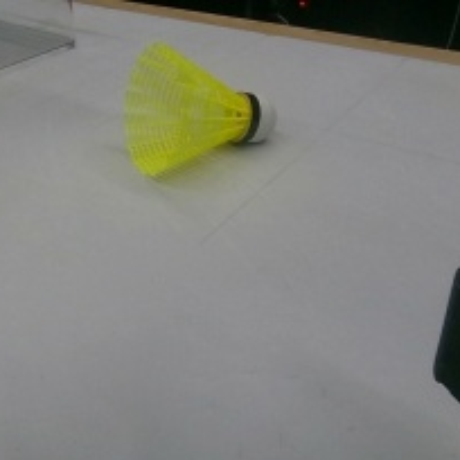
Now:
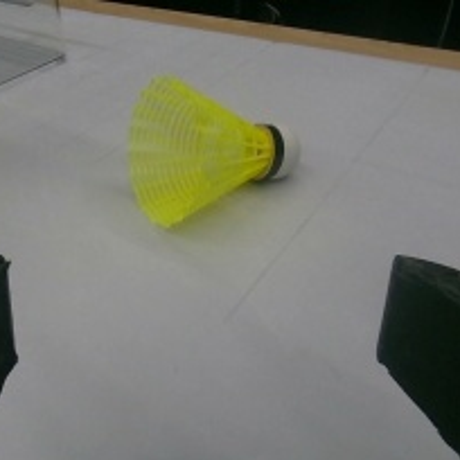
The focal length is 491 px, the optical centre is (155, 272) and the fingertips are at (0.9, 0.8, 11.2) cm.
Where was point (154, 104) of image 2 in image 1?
[147, 71]
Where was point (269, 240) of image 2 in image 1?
[242, 188]
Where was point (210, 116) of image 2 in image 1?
[194, 78]
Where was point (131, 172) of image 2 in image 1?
[126, 133]
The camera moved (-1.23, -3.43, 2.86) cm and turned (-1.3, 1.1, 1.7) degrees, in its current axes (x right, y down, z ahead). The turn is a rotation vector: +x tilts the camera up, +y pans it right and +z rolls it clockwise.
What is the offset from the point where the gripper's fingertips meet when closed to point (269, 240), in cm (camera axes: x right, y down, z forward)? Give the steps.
In image 1: (242, 188)
Lens distortion: small
Corrected for the turn = (242, 188) rotated by (1.3, -1.1, -1.7) degrees = (230, 174)
Disparity in y = 174 - 240 = -66 px
Pixels from centre = 174 - 272 = -98 px
Depth = (focal length * move down - pixels from centre * move ahead) / disparity = (491 * (-3.43) - (-98) * 2.86) / (-66) = (-1684.13 - (-280.28)) / (-66) = -1403.85 / (-66) = 21.3 cm
Right of the camera = (x - centre x) * depth / focal length = (269 - 155) * 21.3 / 491 = 4.9 cm
Down from the camera = (y - centre y) * depth / focal length = (240 - 272) * 21.3 / 491 = -1.4 cm
From the fingertips = (right, down, depth) - fingertips = (4.9, -1.4, 21.3) - (0.9, 0.8, 11.2) = (4.0, -2.2, 10.1) cm
Between the fingers? no
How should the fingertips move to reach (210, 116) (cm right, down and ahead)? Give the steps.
In image 1: (194, 78)
Lens distortion: small
Corrected for the turn = (194, 78) rotated by (1.3, -1.1, -1.7) degrees = (179, 64)
Disparity in y = 64 - 116 = -52 px
Pixels from centre = 64 - 272 = -208 px
Depth = (focal length * move down - pixels from centre * move ahead) / disparity = (491 * (-3.43) - (-208) * 2.86) / (-52) = (-1684.13 - (-594.88)) / (-52) = -1089.25 / (-52) = 20.9 cm
Right of the camera = (x - centre x) * depth / focal length = (210 - 155) * 20.9 / 491 = 2.3 cm
Down from the camera = (y - centre y) * depth / focal length = (116 - 272) * 20.9 / 491 = -6.6 cm
From the fingertips = (right, down, depth) - fingertips = (2.3, -6.6, 20.9) - (0.9, 0.8, 11.2) = (1.4, -7.4, 9.7) cm
Between the fingers? no
